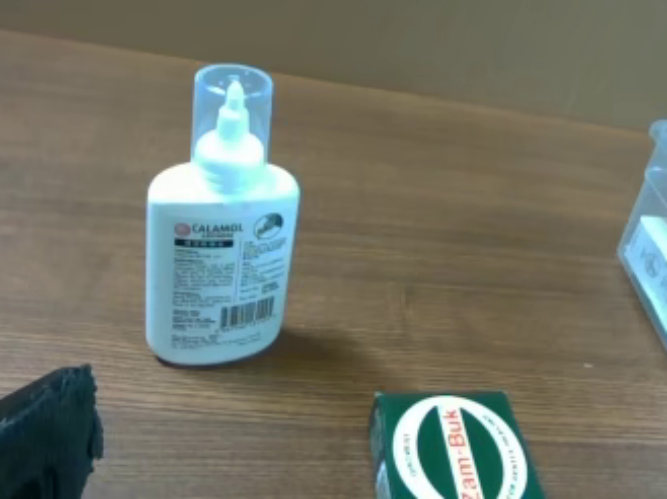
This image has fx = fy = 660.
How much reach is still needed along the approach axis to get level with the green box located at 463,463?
11.3 cm forward.
